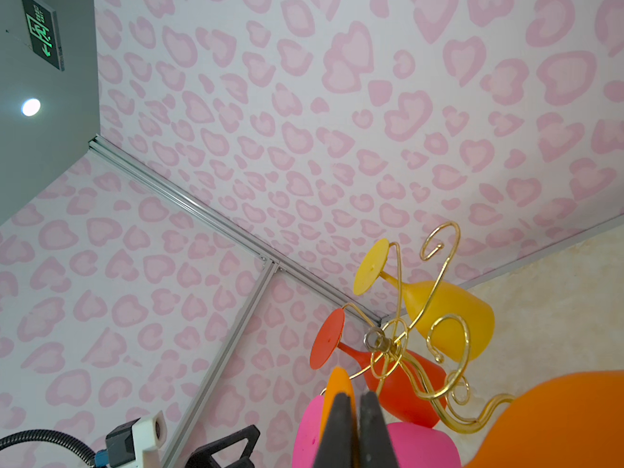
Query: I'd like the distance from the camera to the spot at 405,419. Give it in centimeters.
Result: 39.8
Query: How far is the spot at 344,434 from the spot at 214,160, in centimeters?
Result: 81.5
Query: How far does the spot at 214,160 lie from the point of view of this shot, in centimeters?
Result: 82.2
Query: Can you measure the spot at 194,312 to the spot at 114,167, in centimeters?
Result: 42.8
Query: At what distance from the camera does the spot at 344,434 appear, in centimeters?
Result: 7.5
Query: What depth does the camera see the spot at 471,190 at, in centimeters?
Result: 57.8
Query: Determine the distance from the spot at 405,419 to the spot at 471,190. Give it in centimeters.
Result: 39.7
